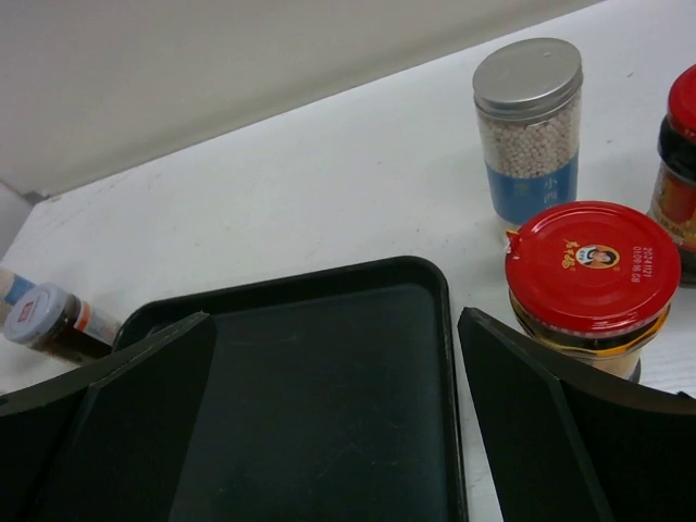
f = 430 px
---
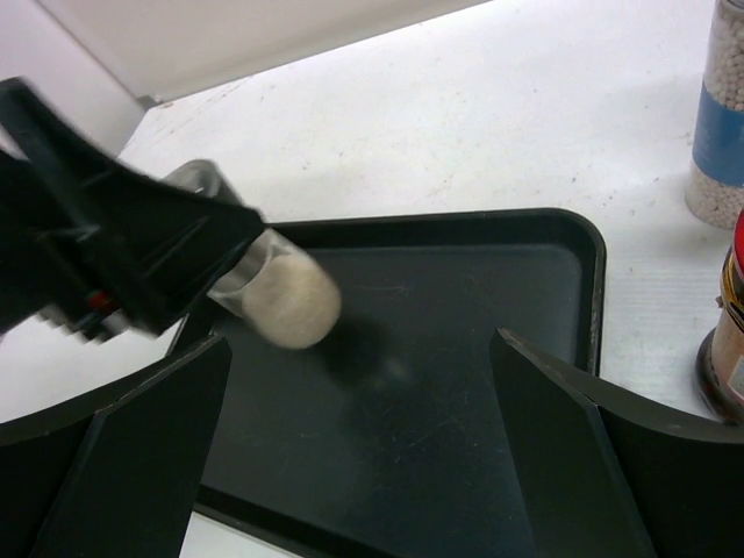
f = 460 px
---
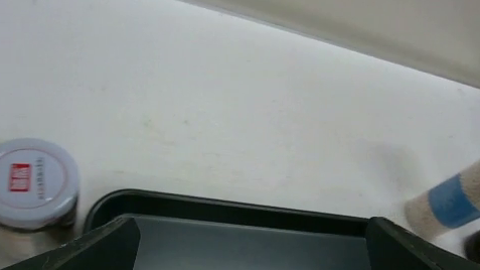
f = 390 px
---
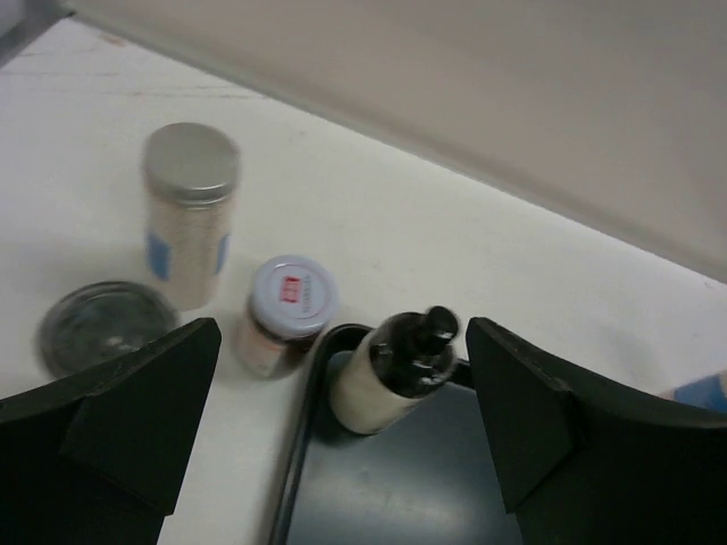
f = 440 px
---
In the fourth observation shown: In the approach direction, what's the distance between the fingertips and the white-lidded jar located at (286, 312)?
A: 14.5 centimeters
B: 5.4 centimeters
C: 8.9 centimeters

C

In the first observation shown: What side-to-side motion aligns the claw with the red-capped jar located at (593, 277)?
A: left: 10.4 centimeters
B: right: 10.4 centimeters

B

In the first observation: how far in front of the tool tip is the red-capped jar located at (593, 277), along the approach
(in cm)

2.5 centimeters.

